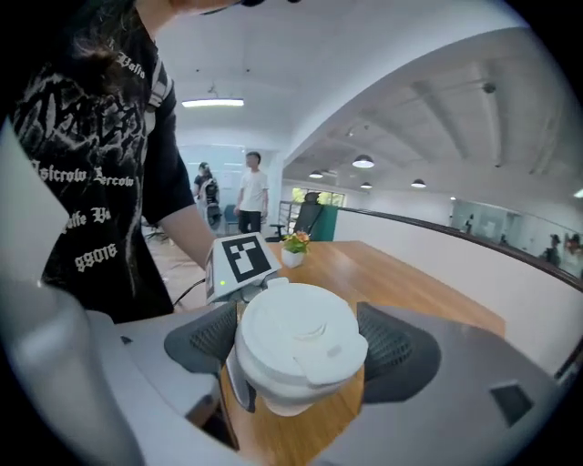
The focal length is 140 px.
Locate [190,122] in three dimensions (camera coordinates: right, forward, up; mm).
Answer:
(-2680, 2428, 2889)

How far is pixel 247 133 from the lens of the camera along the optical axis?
3.020 metres

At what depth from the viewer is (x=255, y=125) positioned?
294.8cm

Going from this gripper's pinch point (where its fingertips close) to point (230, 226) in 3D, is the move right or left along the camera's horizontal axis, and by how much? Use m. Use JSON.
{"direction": "left", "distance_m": 1.719}

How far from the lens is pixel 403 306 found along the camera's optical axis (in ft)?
1.107

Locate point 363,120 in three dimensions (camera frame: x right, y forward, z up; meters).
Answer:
(1.806, 2.796, 3.020)

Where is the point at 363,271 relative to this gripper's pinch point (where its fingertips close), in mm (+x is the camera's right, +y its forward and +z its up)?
(308, 445, -110)

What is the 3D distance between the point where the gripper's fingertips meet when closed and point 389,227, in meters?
0.924

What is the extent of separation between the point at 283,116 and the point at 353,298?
13.776 feet

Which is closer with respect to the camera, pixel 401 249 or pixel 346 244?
pixel 401 249

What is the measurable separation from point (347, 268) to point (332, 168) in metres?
6.249

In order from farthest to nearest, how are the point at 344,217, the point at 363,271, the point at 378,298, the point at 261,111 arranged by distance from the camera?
the point at 261,111 > the point at 344,217 > the point at 363,271 > the point at 378,298

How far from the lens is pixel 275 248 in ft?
2.401

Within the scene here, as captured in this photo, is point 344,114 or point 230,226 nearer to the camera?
point 344,114

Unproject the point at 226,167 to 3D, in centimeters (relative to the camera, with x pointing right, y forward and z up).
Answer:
(-186.9, 330.7, 181.5)

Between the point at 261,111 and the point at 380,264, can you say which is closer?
the point at 380,264

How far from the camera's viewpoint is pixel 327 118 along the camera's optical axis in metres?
1.512

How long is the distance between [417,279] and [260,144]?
13.476 ft

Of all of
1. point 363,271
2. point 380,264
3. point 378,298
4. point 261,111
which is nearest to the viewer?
point 378,298

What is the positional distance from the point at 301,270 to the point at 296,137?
317.1 cm

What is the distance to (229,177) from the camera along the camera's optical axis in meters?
3.392

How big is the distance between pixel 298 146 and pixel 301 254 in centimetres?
282.2

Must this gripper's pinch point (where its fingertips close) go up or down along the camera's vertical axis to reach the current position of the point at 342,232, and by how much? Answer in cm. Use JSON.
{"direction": "up", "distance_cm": 6.9}

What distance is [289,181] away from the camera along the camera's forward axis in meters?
5.773

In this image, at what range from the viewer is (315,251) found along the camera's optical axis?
0.730 m

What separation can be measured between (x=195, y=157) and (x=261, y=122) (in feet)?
6.593

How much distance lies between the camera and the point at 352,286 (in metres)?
0.444
